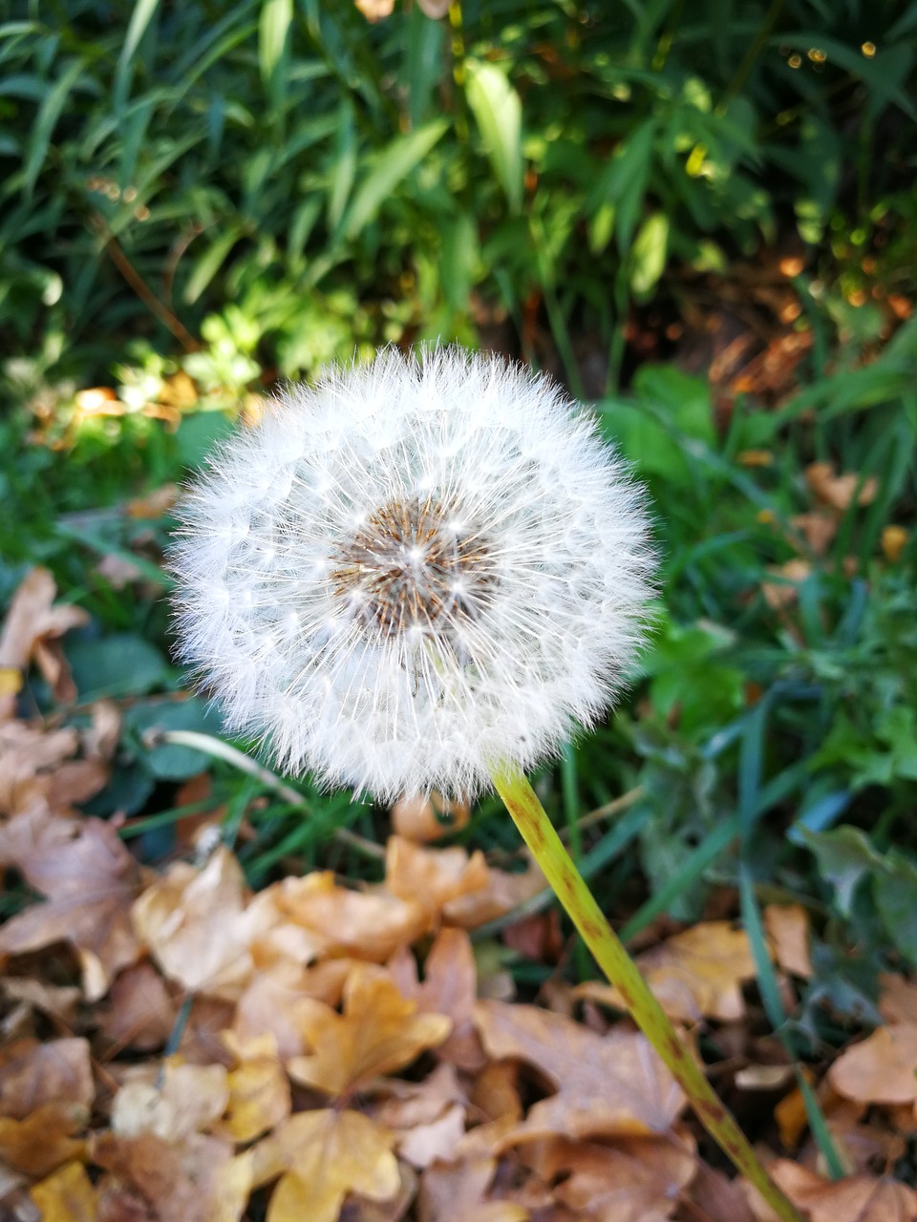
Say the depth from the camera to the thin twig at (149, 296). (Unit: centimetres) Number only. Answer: 58.1
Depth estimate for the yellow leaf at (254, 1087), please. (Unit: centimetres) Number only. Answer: 28.0
